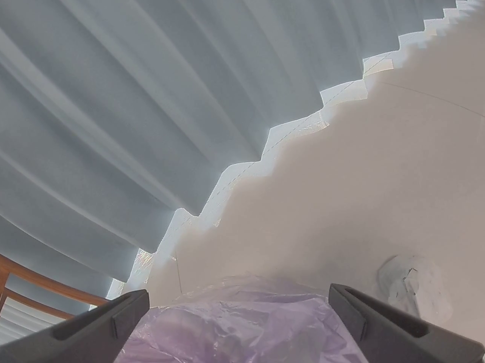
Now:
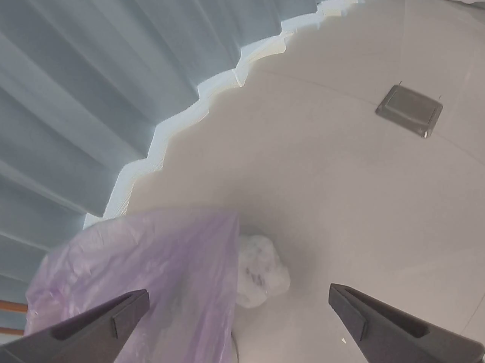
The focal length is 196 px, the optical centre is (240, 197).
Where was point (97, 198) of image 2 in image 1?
[196, 194]
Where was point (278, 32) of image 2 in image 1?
[397, 47]
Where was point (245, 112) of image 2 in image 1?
[376, 123]
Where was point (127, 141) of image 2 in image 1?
[244, 137]
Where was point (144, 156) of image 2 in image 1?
[257, 158]
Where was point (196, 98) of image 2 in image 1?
[320, 105]
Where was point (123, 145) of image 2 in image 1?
[240, 140]
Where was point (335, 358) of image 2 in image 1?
out of view
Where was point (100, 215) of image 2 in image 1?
[197, 214]
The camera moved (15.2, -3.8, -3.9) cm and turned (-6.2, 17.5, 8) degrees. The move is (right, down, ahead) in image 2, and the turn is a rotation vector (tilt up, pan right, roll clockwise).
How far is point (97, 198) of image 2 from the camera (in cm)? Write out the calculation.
In image 1: (196, 194)
Lens distortion: too large to triangulate
Depth ≈ 50.3 cm
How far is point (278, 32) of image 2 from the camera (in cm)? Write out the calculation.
In image 1: (397, 47)
Lens distortion: too large to triangulate
Depth ≈ 54.5 cm
